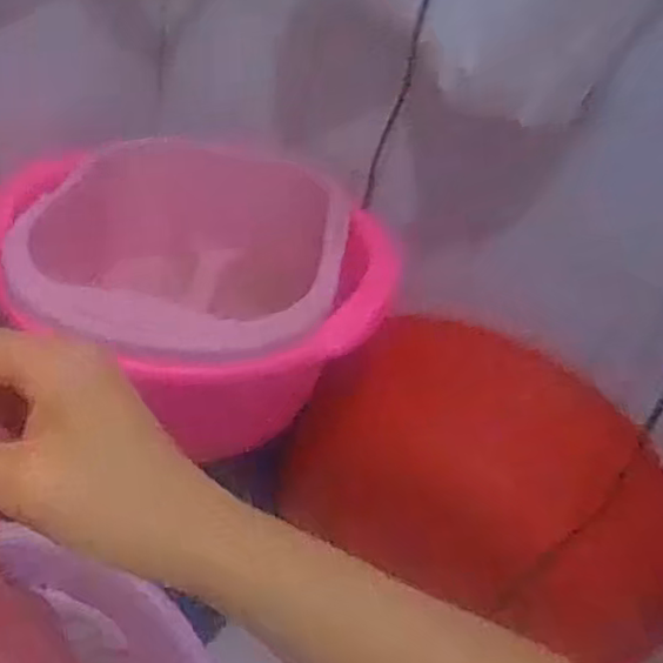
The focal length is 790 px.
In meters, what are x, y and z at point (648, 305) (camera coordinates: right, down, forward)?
(0.297, -0.032, 0.846)

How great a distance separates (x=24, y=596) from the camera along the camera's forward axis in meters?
0.684

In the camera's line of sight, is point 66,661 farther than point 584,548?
No

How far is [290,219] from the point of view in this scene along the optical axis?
95.7cm

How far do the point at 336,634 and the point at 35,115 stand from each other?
75.5 centimetres

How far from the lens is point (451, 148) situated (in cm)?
87.5

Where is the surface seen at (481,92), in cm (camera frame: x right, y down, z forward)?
(12.0, -20.5, 68.7)

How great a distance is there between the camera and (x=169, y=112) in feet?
3.396

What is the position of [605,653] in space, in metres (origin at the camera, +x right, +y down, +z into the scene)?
(0.271, 0.328, 0.936)

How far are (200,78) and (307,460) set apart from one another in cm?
50.1

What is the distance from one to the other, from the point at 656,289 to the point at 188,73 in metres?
0.597

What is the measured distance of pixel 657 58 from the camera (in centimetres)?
75.2

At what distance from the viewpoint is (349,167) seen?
0.920 m

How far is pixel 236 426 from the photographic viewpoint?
78.4 cm

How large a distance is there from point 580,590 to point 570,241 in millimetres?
367

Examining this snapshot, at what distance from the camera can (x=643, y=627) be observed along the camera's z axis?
92.9cm

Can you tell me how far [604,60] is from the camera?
67.4 centimetres

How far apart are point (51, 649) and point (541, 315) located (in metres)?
0.587

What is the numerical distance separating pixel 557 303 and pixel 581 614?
326 millimetres
